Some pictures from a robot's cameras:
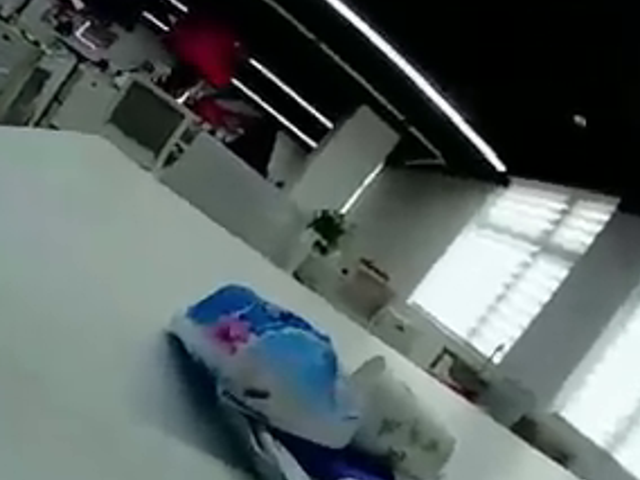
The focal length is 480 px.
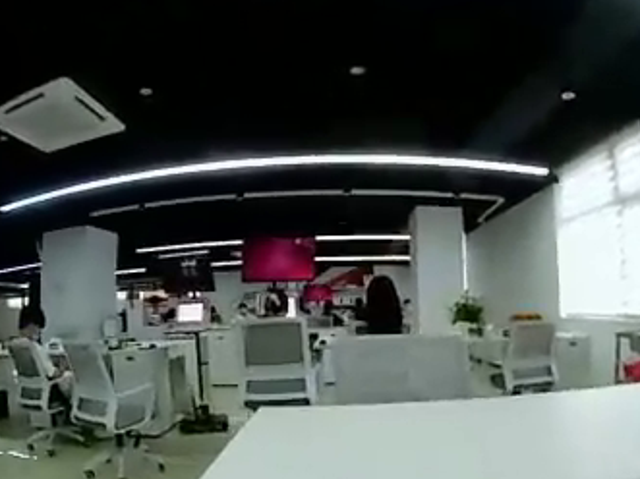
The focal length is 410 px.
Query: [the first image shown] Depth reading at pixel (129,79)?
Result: 8.4 ft
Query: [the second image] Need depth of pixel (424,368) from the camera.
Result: 4.1 ft
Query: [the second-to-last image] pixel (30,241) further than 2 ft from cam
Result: Nope
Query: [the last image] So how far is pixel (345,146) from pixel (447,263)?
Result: 6.9 ft
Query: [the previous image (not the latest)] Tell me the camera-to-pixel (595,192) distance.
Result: 12.5 ft
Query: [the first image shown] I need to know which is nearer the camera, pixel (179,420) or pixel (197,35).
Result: Pixel (179,420)
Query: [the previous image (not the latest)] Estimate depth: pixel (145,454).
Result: 0.7 ft
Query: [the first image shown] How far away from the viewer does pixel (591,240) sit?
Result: 11.4 ft
